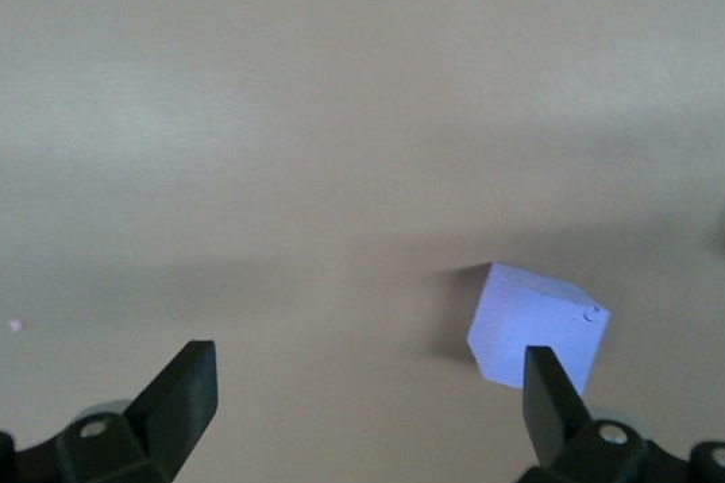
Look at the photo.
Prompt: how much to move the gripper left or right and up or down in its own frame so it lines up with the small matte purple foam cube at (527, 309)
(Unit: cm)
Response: right: 8.3 / down: 3.0

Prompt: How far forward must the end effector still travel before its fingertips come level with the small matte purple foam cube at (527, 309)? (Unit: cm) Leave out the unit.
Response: 14.1

